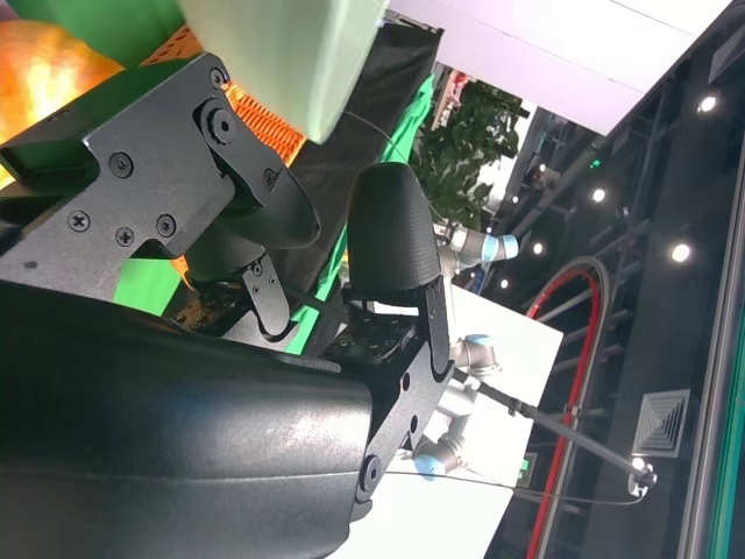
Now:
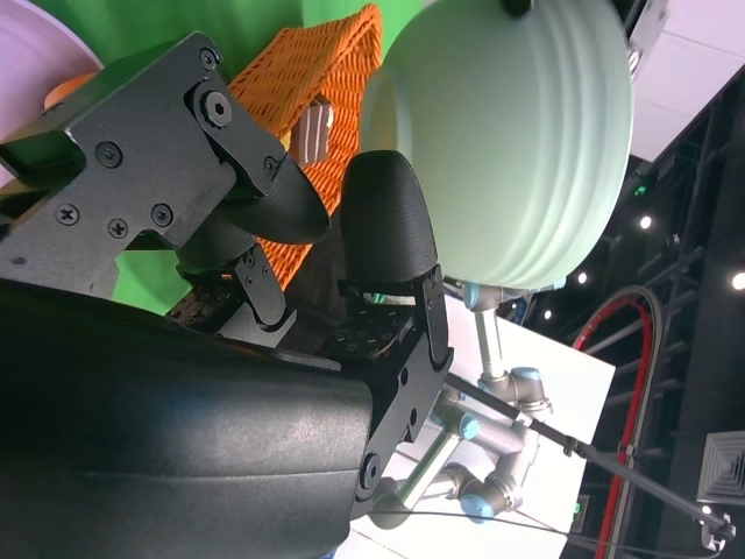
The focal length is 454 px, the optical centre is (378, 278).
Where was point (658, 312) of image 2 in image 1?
[606, 282]
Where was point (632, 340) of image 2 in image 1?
[581, 309]
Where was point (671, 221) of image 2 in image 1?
[621, 195]
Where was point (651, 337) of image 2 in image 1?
[598, 305]
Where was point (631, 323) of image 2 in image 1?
[581, 292]
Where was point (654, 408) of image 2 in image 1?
[599, 371]
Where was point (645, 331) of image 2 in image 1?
[593, 300]
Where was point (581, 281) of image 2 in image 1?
[536, 251]
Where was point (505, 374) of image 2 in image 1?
[459, 341]
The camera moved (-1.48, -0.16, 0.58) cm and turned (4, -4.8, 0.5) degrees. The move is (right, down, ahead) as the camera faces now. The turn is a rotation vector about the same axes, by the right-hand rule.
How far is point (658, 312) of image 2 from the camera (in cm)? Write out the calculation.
In image 1: (606, 282)
Lens distortion: small
Corrected for the turn = (606, 282) rotated by (-4, 4.8, -0.5) degrees = (657, 312)
Parallax in x = 657 - 658 = -1 px, too small to triangulate
Estimated depth: about 429.6 cm
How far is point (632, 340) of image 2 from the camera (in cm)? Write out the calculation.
In image 1: (581, 309)
Lens distortion: small
Corrected for the turn = (581, 309) rotated by (-4, 4.8, -0.5) degrees = (631, 341)
Parallax in x = 631 - 632 = -1 px, too small to triangulate
Estimated depth: about 481.3 cm
